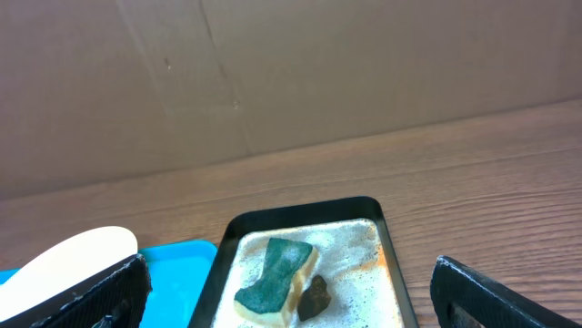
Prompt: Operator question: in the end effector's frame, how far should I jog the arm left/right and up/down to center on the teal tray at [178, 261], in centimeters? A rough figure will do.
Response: 15 to the left / 21 down

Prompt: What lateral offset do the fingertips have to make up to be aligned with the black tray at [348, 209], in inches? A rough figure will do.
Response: 3 to the right

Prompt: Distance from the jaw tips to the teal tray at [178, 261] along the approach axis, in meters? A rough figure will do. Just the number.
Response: 0.23

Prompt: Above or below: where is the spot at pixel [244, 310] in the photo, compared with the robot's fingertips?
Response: Below.

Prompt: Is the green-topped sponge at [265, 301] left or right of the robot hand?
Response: left

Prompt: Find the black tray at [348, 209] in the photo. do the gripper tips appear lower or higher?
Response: Lower.

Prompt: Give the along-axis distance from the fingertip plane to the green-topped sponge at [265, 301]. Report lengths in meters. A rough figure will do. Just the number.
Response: 0.12

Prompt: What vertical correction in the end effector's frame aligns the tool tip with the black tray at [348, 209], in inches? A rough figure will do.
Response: 5 down

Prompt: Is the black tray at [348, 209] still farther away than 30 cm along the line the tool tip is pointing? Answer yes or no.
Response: No.

